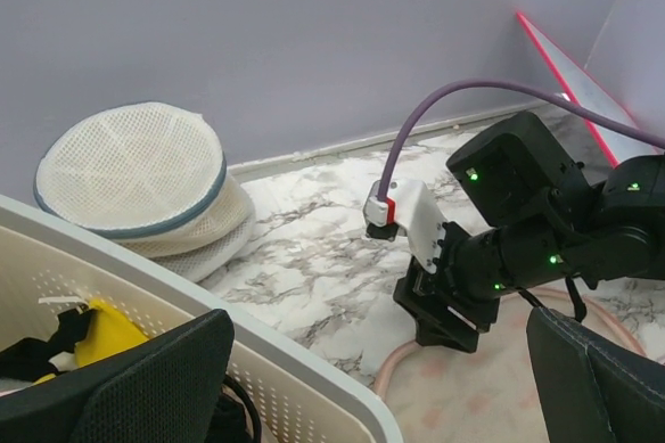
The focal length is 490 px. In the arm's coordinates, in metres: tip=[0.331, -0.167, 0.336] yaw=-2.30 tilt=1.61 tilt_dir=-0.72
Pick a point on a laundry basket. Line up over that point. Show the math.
Laundry basket: at (5, 256)
Going straight down, the gripper lands: below the picture
Gap right in the picture ~ -0.248 m
Gap up in the picture ~ 0.150 m
Picture right, in the arm's axes = (cos(yaw), sin(yaw)) = (cos(-2.30), sin(-2.30)) = (-0.666, -0.746)
Picture up, in the arm's axes = (-sin(yaw), cos(yaw)) = (0.746, -0.666)
Move = gap right * picture right + gap up * picture up = -0.248 * (-0.666, -0.746) + 0.150 * (0.746, -0.666) = (0.277, 0.085) m
Target = tip + move = (0.331, -0.167) + (0.277, 0.085) = (0.608, -0.082) m
Length of the move = sqrt(0.277**2 + 0.085**2) = 0.290 m
Lined up before moving (within 0.02 m)? 0.290 >= 0.02, so no
